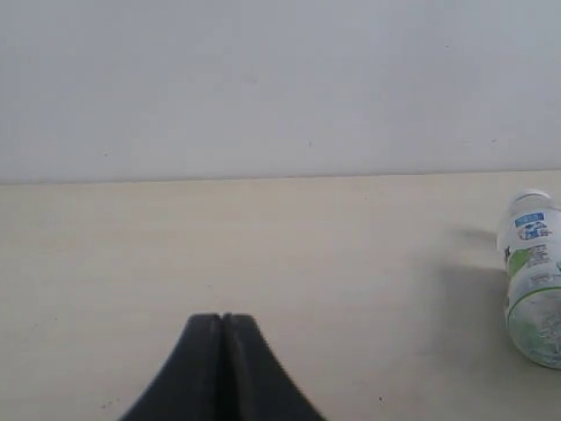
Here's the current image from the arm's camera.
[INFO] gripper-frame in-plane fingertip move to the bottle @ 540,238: 27 centimeters right; 12 centimeters down.
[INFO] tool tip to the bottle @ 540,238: 45 centimeters.
